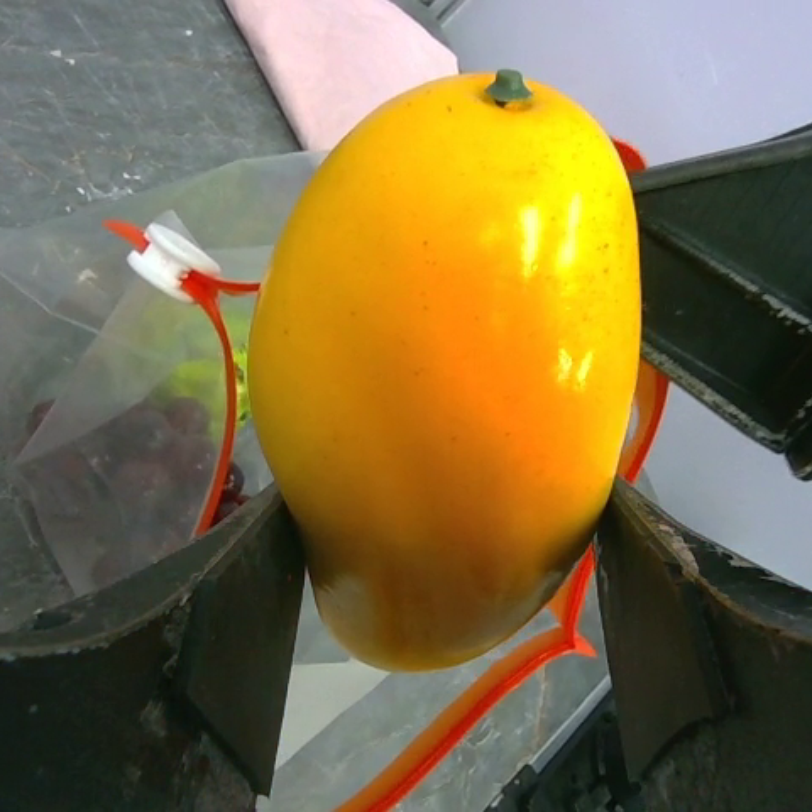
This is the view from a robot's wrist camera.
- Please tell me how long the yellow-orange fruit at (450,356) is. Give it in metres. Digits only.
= 0.102
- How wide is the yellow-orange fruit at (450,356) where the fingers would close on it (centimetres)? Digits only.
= 6.2
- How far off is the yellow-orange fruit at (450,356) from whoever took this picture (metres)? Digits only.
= 0.090
